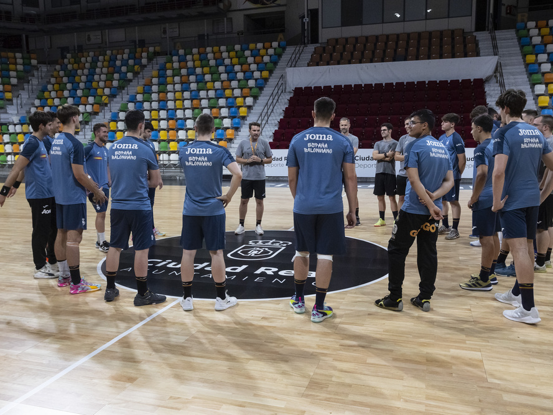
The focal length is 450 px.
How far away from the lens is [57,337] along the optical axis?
11.6 ft

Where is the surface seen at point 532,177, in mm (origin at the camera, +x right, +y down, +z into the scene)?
(2108, -246, 3649)

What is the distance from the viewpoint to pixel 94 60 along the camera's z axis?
81.8 feet

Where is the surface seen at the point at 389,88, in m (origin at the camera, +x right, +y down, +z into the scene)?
(4.36, -4.60, 17.15)

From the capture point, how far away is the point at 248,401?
259 cm

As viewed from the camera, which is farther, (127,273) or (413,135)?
(127,273)

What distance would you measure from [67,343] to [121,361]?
60 cm

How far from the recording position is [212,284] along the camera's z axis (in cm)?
474

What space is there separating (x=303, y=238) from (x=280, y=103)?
15.6 m

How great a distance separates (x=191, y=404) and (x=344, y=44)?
20.3 metres

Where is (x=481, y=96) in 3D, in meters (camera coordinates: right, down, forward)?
(7.20, -3.88, 15.59)

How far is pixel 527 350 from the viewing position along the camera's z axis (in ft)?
10.4

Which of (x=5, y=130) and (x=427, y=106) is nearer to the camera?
(x=427, y=106)

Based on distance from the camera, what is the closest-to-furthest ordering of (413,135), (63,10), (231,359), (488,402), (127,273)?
(488,402), (231,359), (413,135), (127,273), (63,10)

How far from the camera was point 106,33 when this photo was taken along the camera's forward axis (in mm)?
27218

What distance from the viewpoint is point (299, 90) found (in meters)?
18.3

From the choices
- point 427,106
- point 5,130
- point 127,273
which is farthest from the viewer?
point 5,130

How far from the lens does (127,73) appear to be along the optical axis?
74.7 ft

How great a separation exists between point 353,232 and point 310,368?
4466 millimetres

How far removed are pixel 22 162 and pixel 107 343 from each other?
95.1 inches

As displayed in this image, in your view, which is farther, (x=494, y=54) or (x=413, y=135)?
(x=494, y=54)

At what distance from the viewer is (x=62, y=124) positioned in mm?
4384

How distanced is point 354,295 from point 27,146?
372 centimetres
